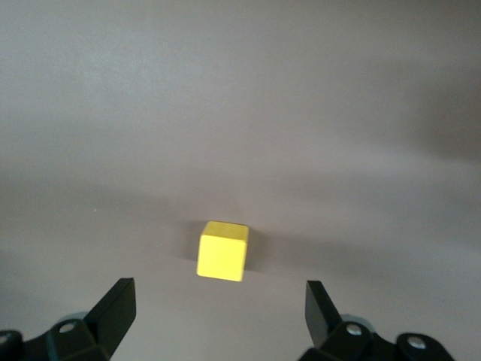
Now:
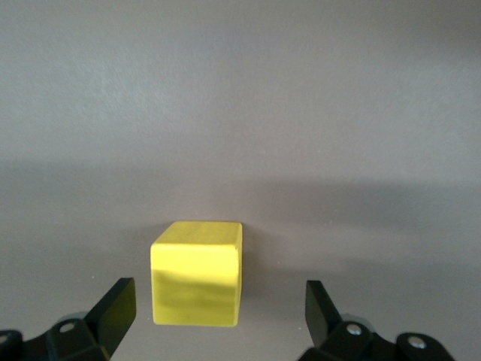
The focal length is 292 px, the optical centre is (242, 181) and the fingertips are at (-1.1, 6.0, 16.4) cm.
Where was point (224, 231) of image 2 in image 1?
[239, 230]
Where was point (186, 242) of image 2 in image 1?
[219, 236]
